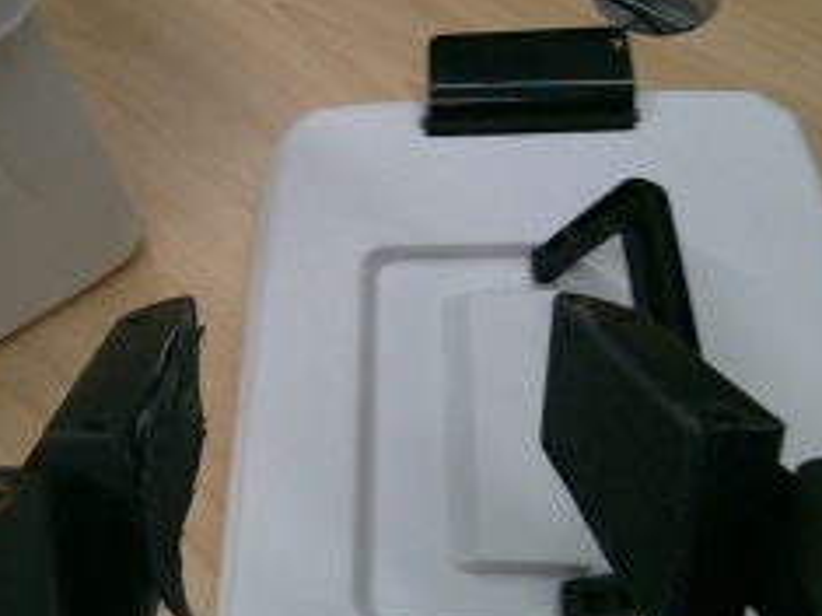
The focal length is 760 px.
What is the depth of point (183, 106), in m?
0.312
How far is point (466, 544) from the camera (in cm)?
19.5
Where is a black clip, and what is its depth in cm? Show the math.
Location: (529, 75)
Endpoints: (426, 85), (629, 78)
Apparent span = sqrt((629 - 426)^2 + (85 - 78)^2) = 203 px
Real span: about 6.3 cm
Depth = focal length * real span / apparent span = 760 * 6.3 / 203 = 23.6 cm
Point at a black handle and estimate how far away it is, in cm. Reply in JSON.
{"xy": [627, 246], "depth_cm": 19.0}
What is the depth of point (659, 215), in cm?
18.6
